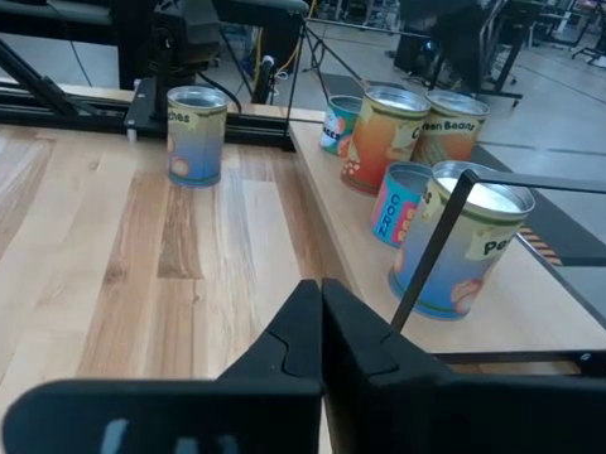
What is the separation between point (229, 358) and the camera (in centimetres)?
29.9

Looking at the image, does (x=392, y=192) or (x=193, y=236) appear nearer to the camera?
(x=392, y=192)

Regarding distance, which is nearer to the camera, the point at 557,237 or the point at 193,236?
the point at 193,236

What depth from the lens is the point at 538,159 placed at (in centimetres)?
302.0

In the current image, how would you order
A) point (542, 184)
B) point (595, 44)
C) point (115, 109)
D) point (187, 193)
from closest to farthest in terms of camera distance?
point (542, 184) < point (187, 193) < point (115, 109) < point (595, 44)

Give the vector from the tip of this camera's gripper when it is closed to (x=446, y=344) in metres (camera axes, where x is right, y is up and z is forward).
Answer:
(0.098, -0.064, 0.187)

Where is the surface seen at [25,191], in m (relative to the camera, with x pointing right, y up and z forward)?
(-0.297, 0.039, 0.415)

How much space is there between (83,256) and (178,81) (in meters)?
0.292

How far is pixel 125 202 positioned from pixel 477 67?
1.229 feet

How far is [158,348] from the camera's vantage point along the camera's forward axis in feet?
0.963

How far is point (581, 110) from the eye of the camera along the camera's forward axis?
13.939 ft

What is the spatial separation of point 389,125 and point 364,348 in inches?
14.40

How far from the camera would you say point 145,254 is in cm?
37.3

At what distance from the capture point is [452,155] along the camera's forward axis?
1.467ft

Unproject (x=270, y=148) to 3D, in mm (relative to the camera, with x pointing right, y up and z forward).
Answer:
(-50, 119, 618)

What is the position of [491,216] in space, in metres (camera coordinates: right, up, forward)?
(0.116, 0.007, 0.261)

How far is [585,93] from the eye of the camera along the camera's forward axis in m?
4.620

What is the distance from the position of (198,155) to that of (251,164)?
0.365 feet

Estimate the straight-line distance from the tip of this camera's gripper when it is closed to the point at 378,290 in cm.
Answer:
22.8

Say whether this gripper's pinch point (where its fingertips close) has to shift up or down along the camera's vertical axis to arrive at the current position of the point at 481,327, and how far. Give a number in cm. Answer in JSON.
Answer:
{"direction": "down", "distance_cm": 5.7}

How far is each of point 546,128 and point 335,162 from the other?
12.544ft

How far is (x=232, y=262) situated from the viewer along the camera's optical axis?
1.273 ft

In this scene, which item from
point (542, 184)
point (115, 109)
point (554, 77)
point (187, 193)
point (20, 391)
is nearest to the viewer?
point (542, 184)

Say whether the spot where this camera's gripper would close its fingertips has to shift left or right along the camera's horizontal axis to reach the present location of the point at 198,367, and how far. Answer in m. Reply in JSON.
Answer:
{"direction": "left", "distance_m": 0.078}

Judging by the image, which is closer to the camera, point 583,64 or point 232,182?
point 232,182

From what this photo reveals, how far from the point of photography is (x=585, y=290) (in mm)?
1932

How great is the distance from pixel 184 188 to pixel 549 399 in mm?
475
